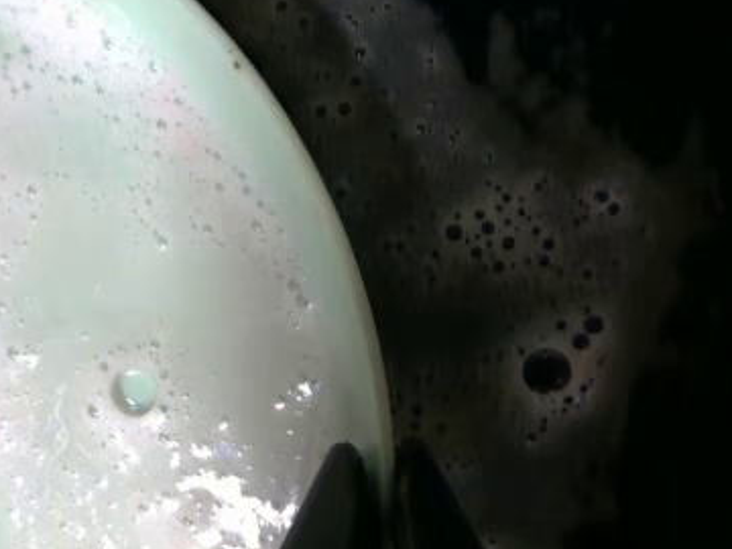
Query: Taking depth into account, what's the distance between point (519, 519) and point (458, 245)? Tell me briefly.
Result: Point (519, 519) and point (458, 245) are 4.3 centimeters apart.
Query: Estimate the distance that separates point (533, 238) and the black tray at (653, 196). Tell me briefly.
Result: The black tray at (653, 196) lies at a distance from point (533, 238) of about 1.8 centimeters.
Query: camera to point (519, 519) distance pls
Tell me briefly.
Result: Point (519, 519) lies at roughly 10.1 centimeters from the camera.
